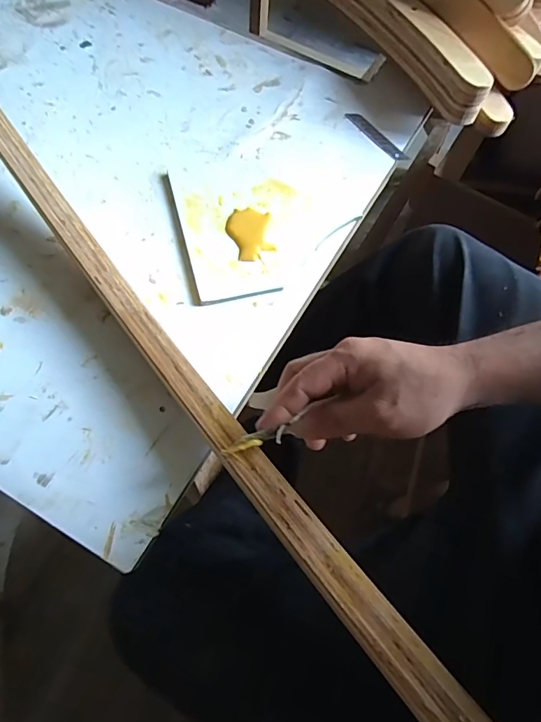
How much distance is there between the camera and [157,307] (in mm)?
435

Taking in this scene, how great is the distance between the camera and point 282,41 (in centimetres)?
150.5

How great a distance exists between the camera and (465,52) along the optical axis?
0.520 m

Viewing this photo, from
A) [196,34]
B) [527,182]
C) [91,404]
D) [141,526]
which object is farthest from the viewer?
[527,182]

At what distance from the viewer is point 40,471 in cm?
36.2

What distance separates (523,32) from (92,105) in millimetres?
602

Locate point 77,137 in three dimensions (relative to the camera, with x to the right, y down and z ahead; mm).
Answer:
(-230, -267, 528)

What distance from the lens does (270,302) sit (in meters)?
0.442

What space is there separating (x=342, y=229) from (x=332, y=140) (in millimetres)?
144

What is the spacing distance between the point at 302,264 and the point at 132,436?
0.242 meters

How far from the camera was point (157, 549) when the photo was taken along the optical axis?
369 mm

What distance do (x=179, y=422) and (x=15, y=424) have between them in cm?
13.9

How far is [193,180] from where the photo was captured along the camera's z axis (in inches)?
19.58

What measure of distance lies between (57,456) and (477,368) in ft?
1.079

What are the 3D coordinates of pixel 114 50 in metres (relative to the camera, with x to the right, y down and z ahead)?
(-0.211, -0.421, 0.600)

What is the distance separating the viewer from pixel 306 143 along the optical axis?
0.547 m

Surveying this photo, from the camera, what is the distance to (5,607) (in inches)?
36.99

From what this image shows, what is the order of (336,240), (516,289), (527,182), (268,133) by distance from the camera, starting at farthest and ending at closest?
(527,182), (268,133), (336,240), (516,289)

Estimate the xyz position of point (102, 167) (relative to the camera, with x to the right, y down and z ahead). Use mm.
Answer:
(-195, -224, 513)

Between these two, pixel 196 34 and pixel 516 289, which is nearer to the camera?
pixel 516 289

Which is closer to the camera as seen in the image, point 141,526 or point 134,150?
point 141,526

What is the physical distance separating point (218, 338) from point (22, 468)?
0.198m
